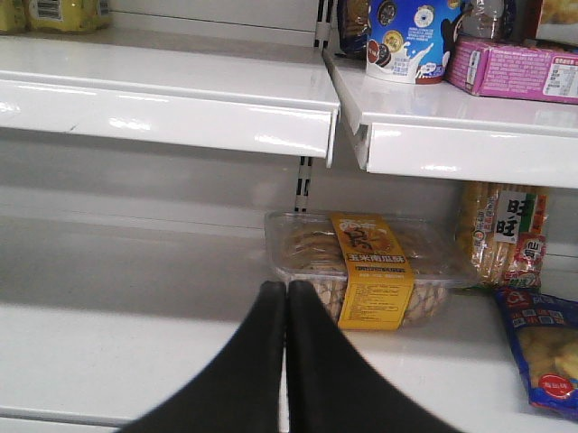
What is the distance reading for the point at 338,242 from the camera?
0.54 meters

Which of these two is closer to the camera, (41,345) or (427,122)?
(427,122)

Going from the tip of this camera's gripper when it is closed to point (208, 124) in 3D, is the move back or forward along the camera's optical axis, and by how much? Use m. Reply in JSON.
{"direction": "forward", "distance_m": 0.155}

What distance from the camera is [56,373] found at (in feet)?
1.45

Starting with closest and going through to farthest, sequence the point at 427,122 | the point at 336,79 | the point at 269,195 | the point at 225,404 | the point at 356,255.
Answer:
the point at 225,404 < the point at 427,122 < the point at 336,79 < the point at 356,255 < the point at 269,195

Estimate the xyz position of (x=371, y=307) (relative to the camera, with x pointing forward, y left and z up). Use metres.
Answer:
(0.503, -0.091, -0.116)

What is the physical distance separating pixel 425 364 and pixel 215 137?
36.3 cm

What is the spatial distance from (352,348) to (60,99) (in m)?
0.26

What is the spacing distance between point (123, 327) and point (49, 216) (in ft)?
0.98

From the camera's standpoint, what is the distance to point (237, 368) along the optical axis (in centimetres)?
7.5

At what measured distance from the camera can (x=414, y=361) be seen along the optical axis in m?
0.50

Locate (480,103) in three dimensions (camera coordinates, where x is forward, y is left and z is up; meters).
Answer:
(0.314, -0.133, 0.071)

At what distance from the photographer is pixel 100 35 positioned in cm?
48.5

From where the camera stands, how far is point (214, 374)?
0.07 m

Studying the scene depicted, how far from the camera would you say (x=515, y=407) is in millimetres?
445

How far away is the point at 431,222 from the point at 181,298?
0.35 metres

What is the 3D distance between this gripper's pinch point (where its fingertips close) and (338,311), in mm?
407

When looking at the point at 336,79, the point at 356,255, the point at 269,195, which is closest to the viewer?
the point at 336,79

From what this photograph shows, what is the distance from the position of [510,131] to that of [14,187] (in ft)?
2.29

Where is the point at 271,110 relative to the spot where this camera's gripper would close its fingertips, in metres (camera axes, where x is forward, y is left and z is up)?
(0.153, 0.012, 0.088)

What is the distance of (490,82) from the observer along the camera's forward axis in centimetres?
33.1

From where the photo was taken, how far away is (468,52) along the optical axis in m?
0.35

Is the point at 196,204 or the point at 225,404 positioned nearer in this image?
the point at 225,404

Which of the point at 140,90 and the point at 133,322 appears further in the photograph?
the point at 133,322

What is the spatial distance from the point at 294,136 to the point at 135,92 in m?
0.10

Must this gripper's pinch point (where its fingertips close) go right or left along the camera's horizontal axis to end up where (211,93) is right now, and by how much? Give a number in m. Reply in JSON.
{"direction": "left", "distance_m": 0.049}

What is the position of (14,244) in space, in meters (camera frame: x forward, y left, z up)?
(0.641, 0.394, -0.058)
